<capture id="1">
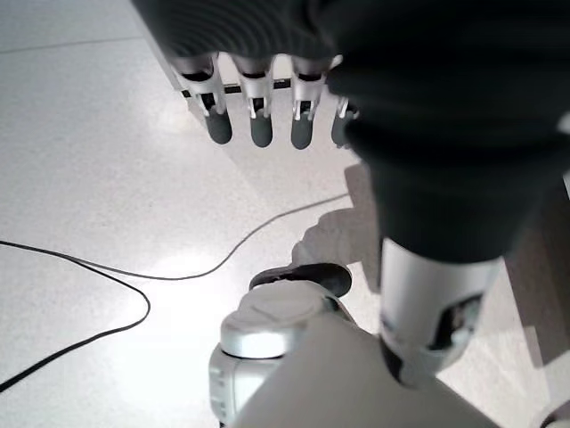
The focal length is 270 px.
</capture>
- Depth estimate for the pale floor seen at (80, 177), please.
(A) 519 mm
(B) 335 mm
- A
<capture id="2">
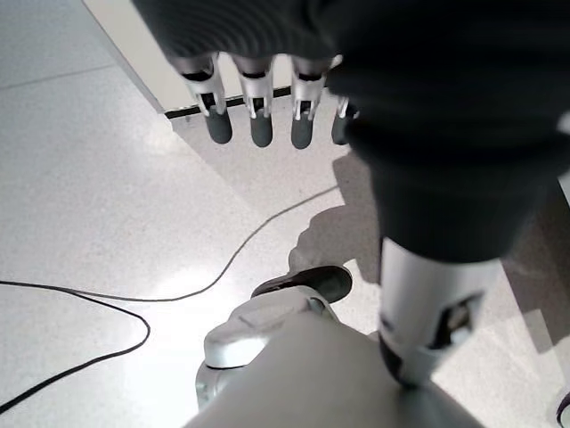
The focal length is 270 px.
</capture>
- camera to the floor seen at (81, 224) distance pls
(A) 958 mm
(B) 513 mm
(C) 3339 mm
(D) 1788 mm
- B
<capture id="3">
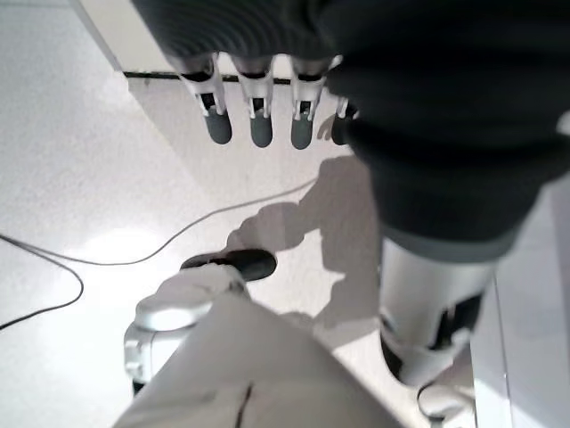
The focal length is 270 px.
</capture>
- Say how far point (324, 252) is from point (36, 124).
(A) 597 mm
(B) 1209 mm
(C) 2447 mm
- A
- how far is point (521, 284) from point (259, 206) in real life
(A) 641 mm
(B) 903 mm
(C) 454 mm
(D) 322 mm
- C
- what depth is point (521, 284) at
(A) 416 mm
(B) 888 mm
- A
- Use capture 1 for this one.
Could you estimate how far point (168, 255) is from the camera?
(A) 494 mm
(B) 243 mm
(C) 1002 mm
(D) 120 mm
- A
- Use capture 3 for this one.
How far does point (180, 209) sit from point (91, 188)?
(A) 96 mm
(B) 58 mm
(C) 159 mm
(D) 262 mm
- C
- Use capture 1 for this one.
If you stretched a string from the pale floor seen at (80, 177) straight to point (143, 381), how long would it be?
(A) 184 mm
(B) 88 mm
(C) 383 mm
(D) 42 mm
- C
